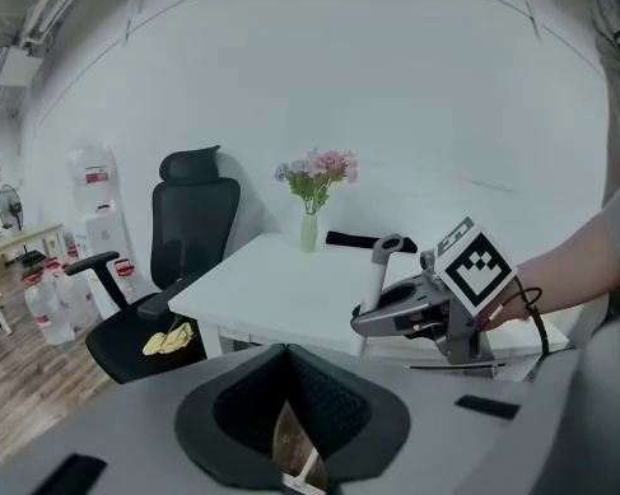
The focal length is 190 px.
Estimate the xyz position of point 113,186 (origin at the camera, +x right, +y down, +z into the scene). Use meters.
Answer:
(-1.300, -0.429, 0.870)

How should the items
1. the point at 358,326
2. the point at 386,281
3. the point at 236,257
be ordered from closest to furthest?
the point at 358,326
the point at 386,281
the point at 236,257

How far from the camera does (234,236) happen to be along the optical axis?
0.895 meters

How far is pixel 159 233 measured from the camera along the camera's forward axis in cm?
77.1

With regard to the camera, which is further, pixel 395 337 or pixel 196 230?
pixel 196 230

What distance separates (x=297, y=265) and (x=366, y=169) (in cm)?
48.0

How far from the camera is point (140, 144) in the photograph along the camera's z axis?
0.773 m

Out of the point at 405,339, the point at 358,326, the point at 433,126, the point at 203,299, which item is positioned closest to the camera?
the point at 358,326

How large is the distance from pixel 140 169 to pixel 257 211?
0.801 metres

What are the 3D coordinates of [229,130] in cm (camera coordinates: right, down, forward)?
(-34.1, -52.3, 72.3)

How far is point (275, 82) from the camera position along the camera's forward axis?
63.8cm

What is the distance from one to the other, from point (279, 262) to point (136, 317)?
717mm

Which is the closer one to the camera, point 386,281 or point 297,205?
point 386,281

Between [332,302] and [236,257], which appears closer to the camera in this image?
[332,302]

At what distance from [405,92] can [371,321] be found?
848 millimetres

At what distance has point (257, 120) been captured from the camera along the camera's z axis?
2.299ft

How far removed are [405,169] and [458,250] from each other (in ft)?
2.173

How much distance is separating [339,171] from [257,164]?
432mm

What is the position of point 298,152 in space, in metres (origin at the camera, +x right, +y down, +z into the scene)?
(-0.040, -0.389, 0.734)

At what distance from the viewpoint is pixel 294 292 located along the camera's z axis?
41.5cm

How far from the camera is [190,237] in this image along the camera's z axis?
0.749 metres

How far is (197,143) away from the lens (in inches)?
29.65

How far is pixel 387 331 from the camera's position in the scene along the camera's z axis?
0.214 meters
